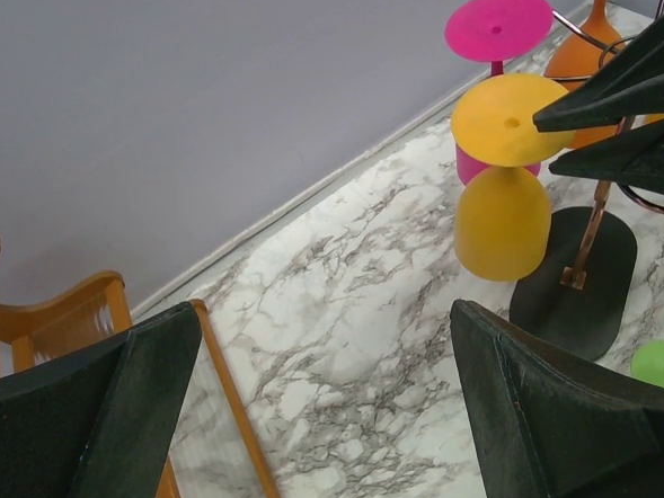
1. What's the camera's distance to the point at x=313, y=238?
69.5 cm
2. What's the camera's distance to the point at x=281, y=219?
74.1 cm
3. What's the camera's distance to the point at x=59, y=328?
54.6 cm
